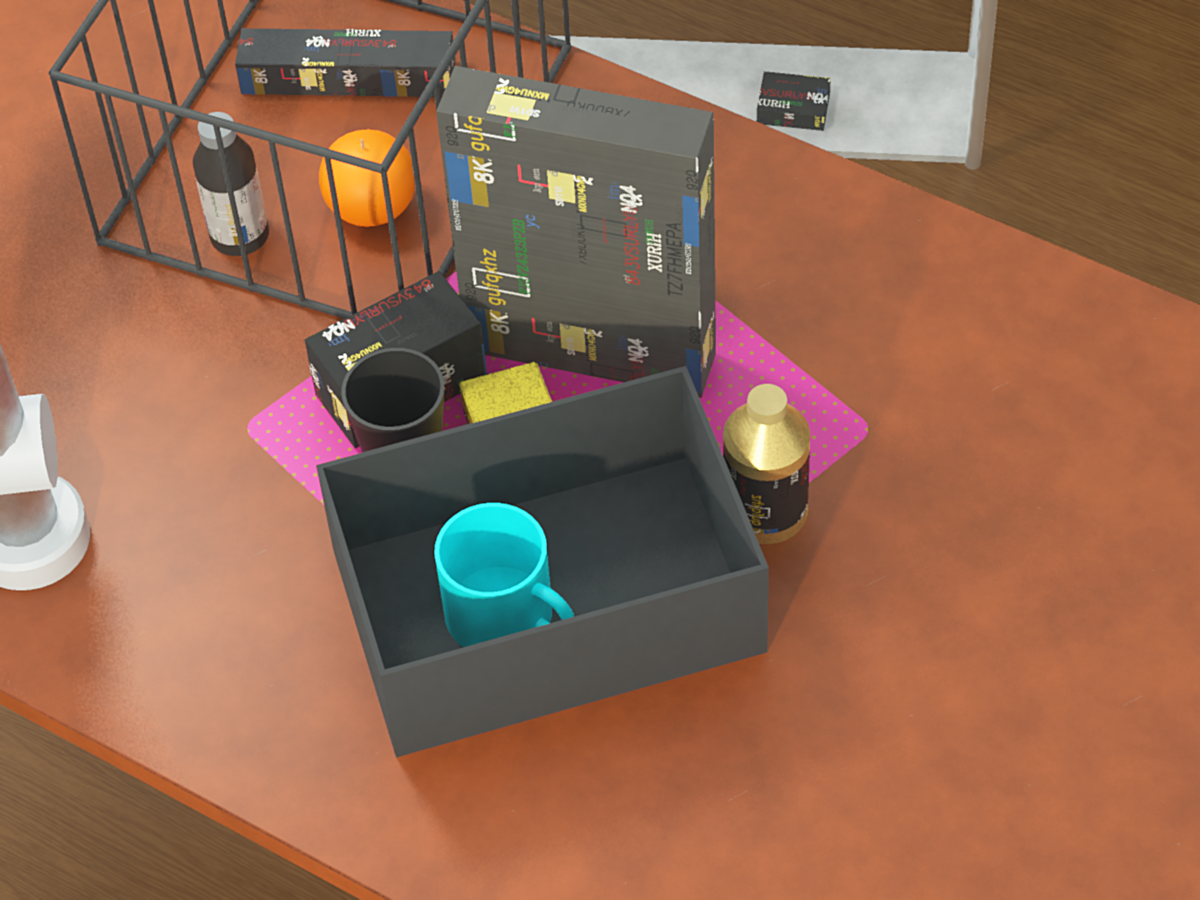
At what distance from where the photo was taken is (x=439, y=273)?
237.7 cm

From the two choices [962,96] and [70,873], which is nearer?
[70,873]

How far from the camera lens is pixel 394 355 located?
2.289 metres

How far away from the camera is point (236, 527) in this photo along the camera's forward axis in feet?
7.647

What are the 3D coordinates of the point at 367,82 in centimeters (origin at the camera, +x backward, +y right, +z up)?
(-258.6, -20.9, 33.1)

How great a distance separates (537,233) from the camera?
2.270 m

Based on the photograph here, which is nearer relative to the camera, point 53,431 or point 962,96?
point 53,431

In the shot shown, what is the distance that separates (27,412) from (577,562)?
1.466ft

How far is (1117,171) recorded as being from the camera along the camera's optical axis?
12.283 feet

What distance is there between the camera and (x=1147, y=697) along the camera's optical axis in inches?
86.81

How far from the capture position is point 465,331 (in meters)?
2.342

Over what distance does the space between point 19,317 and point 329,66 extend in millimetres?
360

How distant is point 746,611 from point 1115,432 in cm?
37.9

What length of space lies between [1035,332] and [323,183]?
2.036 ft

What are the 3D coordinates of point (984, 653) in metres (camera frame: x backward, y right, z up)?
(-2.234, 0.299, -0.158)

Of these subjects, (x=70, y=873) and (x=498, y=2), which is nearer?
(x=70, y=873)

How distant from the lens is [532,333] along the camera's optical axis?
237.9 cm
